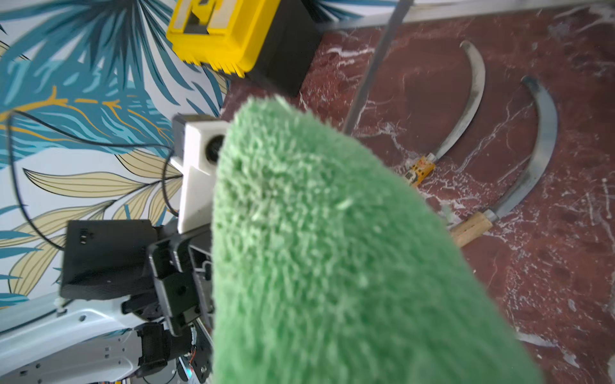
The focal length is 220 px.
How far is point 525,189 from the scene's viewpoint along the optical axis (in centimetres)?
24.1

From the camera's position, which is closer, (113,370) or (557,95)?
(557,95)

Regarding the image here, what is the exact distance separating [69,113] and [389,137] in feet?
2.27

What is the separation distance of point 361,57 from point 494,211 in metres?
0.32

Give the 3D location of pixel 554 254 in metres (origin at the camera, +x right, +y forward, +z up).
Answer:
(0.265, 0.226, -0.064)

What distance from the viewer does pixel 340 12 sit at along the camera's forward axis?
17.91 inches

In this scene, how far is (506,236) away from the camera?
0.818 ft

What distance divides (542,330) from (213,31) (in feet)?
1.95

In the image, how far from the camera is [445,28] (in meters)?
0.33

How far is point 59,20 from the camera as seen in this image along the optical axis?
44.2 centimetres

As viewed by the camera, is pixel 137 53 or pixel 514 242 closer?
pixel 514 242

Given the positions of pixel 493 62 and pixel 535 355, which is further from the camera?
pixel 493 62

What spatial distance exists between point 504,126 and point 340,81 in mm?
265

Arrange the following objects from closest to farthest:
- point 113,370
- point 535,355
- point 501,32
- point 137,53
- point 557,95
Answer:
1. point 535,355
2. point 557,95
3. point 501,32
4. point 113,370
5. point 137,53

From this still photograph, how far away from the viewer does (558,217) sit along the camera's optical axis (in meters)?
0.23

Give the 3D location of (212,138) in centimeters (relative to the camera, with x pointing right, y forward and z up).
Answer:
(-6.2, 15.0, 3.3)

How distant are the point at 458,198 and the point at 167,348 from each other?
2.010 ft

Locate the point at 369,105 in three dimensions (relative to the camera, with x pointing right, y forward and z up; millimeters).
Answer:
(118, 377, 135)

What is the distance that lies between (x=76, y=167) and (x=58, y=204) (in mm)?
93

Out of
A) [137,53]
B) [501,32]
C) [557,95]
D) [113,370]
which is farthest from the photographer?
[137,53]

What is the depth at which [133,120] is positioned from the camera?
0.58 metres

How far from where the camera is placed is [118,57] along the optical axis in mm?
521

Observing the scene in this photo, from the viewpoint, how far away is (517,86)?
0.869ft
